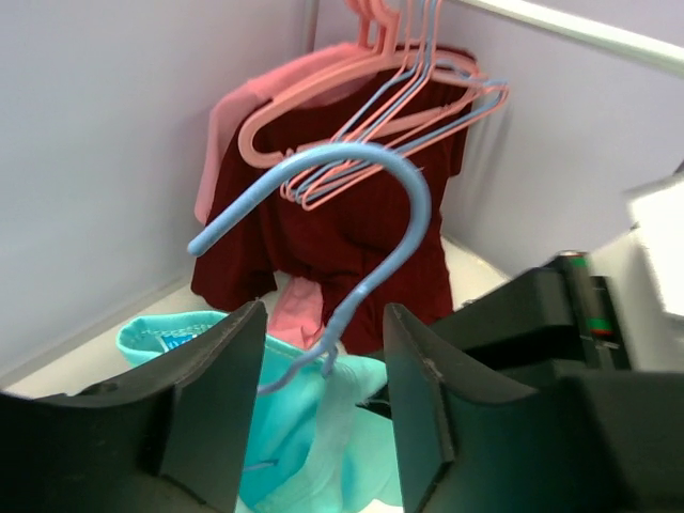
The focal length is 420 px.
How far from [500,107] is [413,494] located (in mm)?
726

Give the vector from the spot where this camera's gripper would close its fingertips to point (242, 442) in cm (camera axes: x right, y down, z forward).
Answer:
(-2.1, 3.3, -3.4)

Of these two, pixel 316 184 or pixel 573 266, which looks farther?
pixel 316 184

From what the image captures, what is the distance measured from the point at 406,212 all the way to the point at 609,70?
0.352 metres

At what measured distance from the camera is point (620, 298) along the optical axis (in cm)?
14.3

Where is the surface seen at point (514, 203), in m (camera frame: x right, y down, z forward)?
(0.325, -0.109, 0.765)

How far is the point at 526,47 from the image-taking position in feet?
2.035

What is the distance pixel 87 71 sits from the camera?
1.449 feet

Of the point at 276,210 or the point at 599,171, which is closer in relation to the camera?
the point at 276,210

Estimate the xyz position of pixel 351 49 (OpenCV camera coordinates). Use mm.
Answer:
(17, -270, 526)

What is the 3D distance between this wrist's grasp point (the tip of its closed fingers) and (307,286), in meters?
0.570

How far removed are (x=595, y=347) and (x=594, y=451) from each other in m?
0.120

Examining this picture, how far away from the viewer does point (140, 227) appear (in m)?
0.615

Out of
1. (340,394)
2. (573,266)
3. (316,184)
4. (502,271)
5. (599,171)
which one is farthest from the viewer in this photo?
(502,271)

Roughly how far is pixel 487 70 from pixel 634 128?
23.4 centimetres

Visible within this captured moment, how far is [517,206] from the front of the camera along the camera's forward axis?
0.763 metres

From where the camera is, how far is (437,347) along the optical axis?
0.098 m

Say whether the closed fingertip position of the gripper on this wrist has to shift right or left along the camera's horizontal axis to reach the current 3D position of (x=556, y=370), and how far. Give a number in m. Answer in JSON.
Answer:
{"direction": "right", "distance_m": 0.077}

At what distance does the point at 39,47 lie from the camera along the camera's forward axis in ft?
1.313

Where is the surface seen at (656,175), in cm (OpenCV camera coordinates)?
(45.3, -12.4, 58.6)

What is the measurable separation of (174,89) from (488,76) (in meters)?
0.488

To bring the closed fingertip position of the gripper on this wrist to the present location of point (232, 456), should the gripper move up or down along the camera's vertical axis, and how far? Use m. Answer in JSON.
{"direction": "down", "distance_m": 0.032}

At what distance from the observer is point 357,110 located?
0.534m

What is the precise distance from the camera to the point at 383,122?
19.92 inches

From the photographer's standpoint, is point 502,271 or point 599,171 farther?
point 502,271

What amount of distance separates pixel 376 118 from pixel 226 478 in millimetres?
481

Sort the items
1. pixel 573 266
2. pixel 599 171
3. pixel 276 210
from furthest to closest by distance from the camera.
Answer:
pixel 599 171 > pixel 276 210 > pixel 573 266
